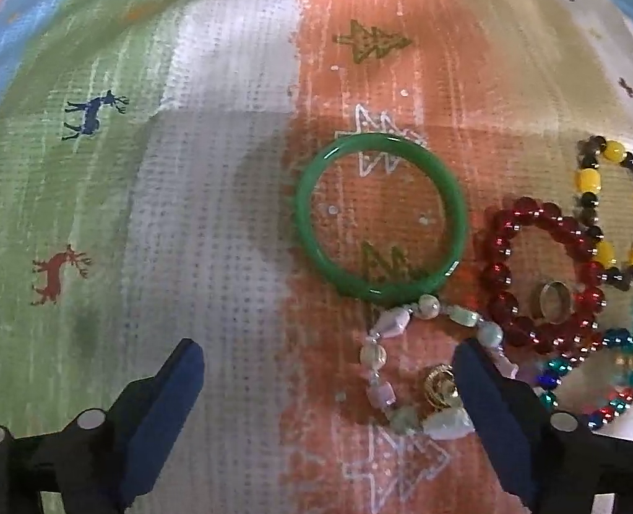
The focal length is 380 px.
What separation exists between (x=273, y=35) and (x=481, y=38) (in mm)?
124

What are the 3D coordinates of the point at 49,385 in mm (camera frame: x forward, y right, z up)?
(120, -109, -53)

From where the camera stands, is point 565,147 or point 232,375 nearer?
point 232,375

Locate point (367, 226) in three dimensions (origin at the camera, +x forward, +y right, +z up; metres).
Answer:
(0.152, 0.020, 0.012)

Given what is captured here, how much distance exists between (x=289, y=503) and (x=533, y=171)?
0.182 metres

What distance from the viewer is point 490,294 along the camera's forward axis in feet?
0.480

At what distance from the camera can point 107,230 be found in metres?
0.141

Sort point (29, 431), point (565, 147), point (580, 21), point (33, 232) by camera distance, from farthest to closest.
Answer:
point (580, 21) > point (565, 147) > point (33, 232) > point (29, 431)

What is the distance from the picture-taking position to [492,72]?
0.586 feet

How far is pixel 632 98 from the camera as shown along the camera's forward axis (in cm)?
18.2

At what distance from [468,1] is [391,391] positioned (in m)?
0.242

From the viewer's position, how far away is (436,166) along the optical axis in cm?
15.9

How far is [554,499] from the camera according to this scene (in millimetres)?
48

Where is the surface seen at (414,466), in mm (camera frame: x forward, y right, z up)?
(124, 36, -79)

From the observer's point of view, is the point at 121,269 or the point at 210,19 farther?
the point at 210,19

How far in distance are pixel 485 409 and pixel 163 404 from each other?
7.9 cm

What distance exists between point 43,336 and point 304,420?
0.367 feet

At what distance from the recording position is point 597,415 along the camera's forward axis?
129 mm

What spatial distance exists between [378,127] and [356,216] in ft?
0.150

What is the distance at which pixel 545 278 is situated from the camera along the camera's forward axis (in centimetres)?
14.9

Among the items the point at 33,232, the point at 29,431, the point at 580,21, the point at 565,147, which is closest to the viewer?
the point at 29,431

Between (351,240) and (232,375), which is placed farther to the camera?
(351,240)

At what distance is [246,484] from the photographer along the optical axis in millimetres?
117
